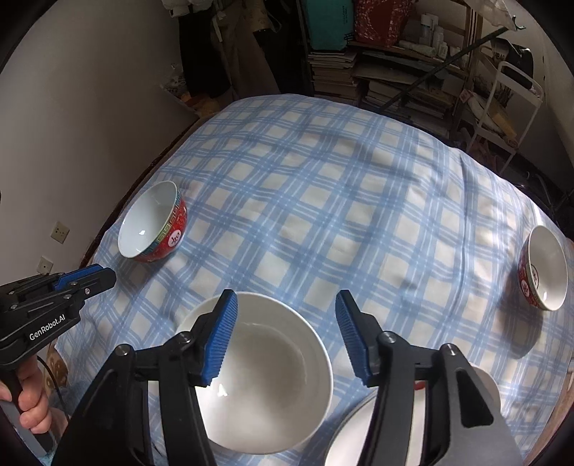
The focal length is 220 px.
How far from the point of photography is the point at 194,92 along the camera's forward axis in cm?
78.4

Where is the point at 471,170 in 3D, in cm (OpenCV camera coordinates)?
(29.2, -10.6, 24.6)

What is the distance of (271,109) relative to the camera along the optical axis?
37.8 centimetres

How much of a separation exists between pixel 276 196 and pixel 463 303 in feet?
0.830

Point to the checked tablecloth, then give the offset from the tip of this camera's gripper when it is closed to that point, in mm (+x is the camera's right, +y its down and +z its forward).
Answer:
(323, 201), offset (43, -80, 129)

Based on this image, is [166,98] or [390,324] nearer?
[390,324]

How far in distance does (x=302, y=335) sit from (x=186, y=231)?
0.668 ft

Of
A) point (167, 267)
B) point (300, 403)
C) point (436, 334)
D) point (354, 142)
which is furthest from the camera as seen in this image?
point (354, 142)

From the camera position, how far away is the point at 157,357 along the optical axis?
0.065 m

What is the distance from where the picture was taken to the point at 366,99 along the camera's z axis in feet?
2.607

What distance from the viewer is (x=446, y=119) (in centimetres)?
67.2

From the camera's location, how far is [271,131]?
339mm

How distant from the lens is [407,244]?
0.212 meters

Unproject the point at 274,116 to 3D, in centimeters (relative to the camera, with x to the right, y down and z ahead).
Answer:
(-2.2, -21.9, 35.8)

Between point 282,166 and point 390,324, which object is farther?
point 282,166

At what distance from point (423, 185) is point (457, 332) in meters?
0.184

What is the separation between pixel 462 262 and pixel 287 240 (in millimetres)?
208

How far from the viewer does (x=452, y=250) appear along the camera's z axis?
205 millimetres
